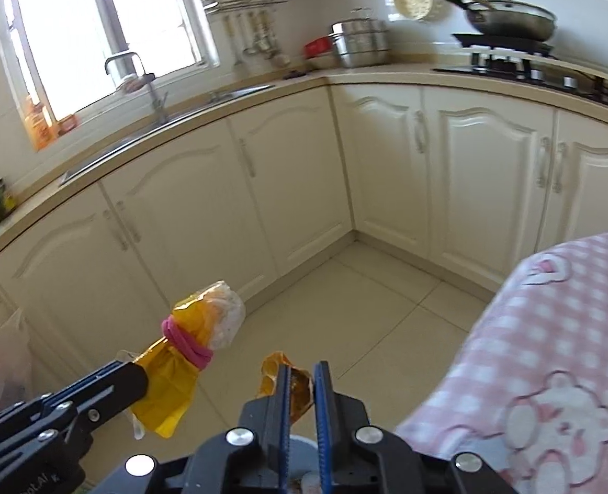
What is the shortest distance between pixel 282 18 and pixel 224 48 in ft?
1.286

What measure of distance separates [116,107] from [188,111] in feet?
1.168

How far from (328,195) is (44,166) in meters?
1.252

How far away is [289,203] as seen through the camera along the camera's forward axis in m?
1.210

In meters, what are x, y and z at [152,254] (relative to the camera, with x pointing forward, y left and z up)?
(0.928, 0.471, -0.011)

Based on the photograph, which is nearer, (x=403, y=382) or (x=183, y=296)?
(x=403, y=382)

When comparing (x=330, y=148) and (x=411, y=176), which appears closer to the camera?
(x=411, y=176)

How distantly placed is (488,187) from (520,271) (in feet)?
2.260

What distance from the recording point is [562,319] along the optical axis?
18.0cm

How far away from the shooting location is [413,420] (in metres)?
0.181

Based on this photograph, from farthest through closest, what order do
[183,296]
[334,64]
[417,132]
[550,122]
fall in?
[334,64] > [183,296] > [417,132] > [550,122]

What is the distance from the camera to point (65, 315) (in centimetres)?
78.1

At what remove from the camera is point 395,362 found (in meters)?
0.960

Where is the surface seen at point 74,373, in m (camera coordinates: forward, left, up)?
(0.838, 0.796, -0.405)

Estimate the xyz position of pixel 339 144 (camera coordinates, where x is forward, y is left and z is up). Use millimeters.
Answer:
(1257, -141, 418)

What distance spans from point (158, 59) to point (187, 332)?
1.711m

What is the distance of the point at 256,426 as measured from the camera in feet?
0.266

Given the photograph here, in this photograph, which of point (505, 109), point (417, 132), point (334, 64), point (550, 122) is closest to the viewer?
point (550, 122)

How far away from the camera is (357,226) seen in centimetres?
147.9

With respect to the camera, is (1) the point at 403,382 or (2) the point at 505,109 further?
(1) the point at 403,382

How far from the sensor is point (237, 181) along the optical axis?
104.3 centimetres

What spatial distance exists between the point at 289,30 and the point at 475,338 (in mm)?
1834

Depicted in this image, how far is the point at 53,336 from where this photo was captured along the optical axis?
0.766 m
